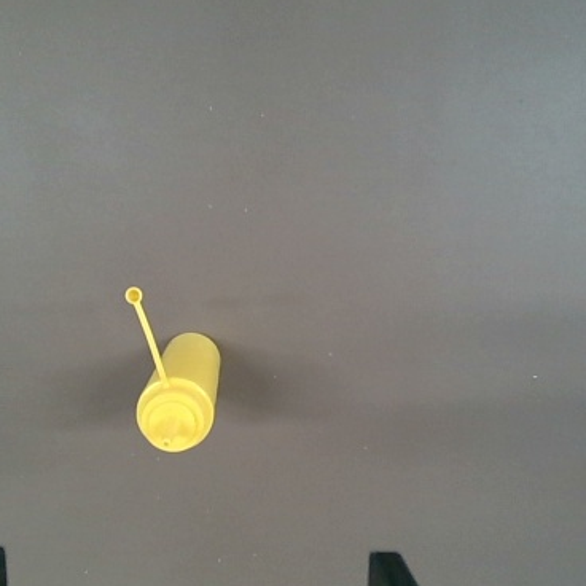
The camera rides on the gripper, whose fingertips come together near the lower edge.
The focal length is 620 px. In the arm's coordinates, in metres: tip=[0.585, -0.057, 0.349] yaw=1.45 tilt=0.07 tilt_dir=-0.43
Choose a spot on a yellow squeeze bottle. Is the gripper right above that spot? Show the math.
Yellow squeeze bottle: at (177, 397)
Spot straight below the gripper: (224, 336)
Gap right in the image ~ -0.024 m
Gap up in the image ~ -0.010 m
Image right, in the arm's axes = (cos(yaw), sin(yaw)) = (cos(1.45), sin(1.45)) = (0.121, 0.993)
Image up, in the arm's axes = (-sin(yaw), cos(yaw)) = (-0.993, 0.121)
Move = gap right * image right + gap up * image up = -0.024 * (0.121, 0.993) + (-0.010) * (-0.993, 0.121) = (0.007, -0.025) m
Goal = tip + move = (0.585, -0.057) + (0.007, -0.025) = (0.592, -0.082) m
Distance to move = sqrt(0.007**2 + (-0.025)**2) = 0.026 m
Lined up (within 0.02 m)? 0.026 >= 0.02, so no
